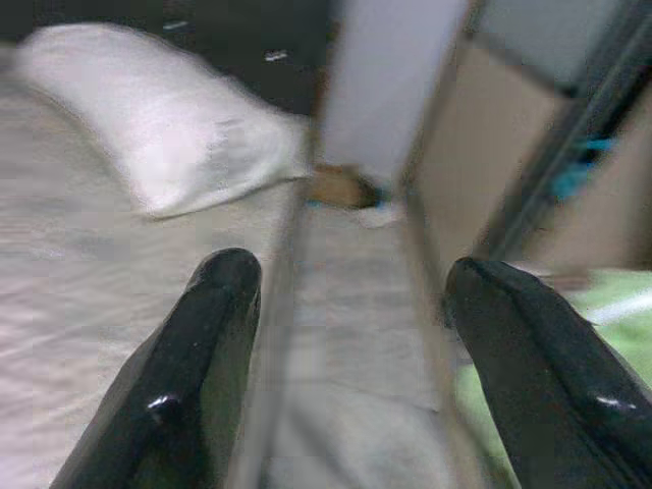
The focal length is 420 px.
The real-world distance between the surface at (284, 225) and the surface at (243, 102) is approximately 0.286 meters.
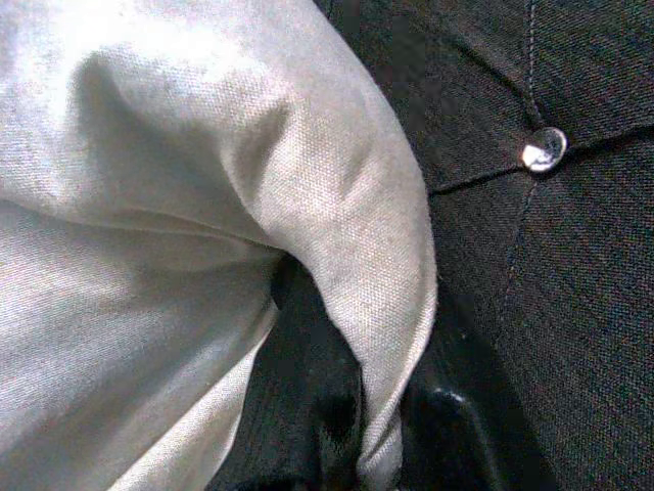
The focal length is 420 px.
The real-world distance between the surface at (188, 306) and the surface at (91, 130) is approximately 0.040 meters.
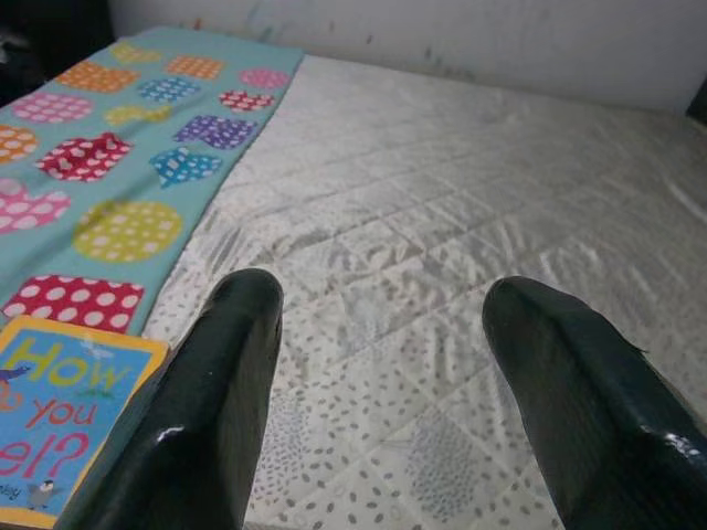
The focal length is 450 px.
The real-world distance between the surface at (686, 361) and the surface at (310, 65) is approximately 1.144 meters.
